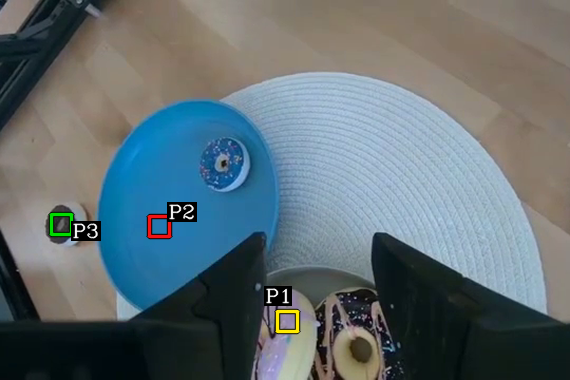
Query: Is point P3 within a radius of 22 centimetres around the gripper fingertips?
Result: no
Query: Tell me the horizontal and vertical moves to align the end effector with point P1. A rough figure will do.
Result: left 2 centimetres, down 11 centimetres
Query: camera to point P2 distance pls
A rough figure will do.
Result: 35 centimetres
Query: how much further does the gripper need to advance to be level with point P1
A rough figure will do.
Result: 9 centimetres
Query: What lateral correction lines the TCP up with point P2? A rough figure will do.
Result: left 15 centimetres
